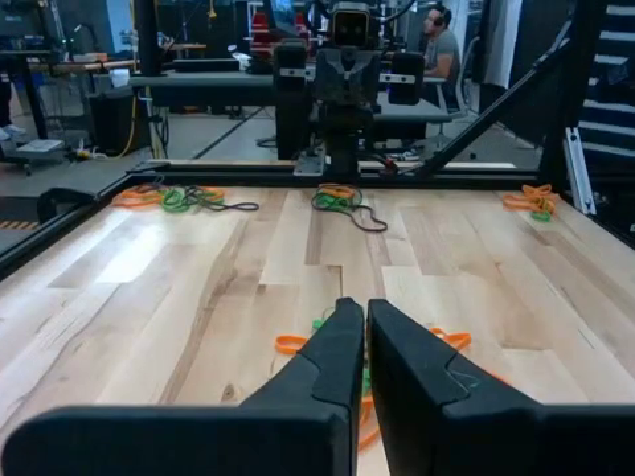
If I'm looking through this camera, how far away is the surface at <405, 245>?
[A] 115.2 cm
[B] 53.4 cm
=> B
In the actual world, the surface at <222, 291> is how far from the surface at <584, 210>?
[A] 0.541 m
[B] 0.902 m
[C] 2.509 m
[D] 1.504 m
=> A
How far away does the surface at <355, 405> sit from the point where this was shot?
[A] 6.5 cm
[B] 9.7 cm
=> A
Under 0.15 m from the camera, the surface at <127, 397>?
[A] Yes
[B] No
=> B
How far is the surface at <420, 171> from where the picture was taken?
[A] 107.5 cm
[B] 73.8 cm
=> B
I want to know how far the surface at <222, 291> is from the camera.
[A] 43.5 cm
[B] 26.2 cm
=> A
